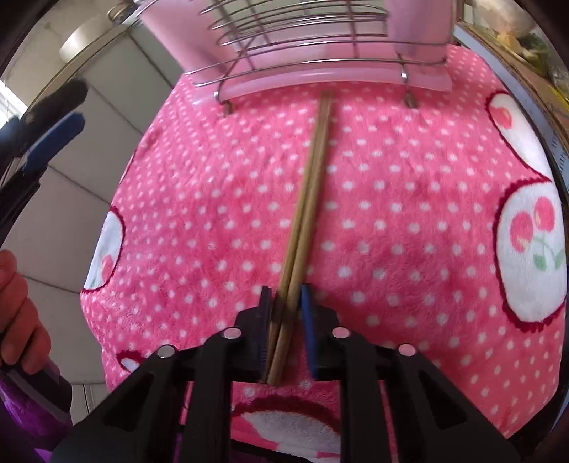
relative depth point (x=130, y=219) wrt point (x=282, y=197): 4.8 cm
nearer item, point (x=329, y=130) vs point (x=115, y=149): point (x=329, y=130)
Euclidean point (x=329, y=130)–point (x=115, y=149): 91.0 cm
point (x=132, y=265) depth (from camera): 17.8 cm
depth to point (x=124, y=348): 14.5 cm
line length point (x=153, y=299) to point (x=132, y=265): 5.3 cm
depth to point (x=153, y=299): 15.6 cm
